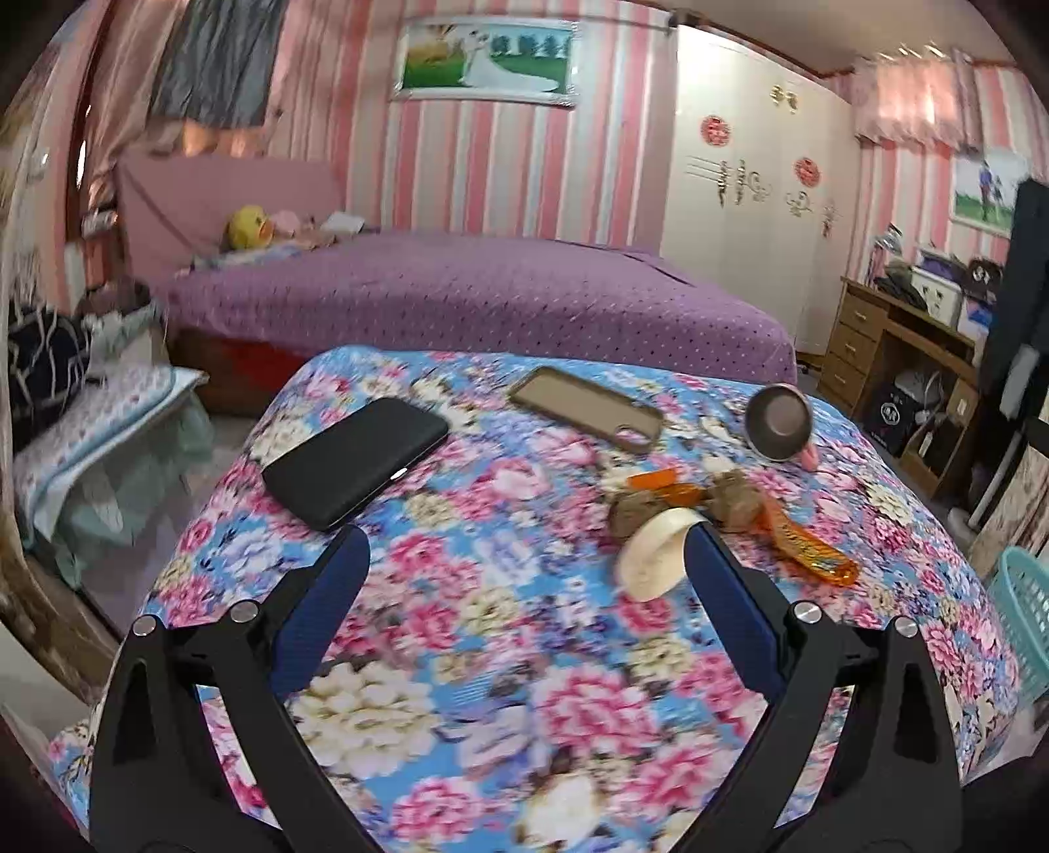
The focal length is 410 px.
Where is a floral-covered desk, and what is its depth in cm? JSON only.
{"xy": [499, 657], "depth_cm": 17.7}
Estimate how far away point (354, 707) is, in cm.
13.7
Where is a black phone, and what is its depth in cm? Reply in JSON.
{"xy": [358, 463], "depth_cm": 27.7}
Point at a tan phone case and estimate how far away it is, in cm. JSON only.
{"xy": [587, 409], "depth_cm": 39.7}
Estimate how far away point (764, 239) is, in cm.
209.6
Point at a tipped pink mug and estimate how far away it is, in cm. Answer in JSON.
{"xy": [781, 430], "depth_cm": 36.0}
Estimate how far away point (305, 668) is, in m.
0.065
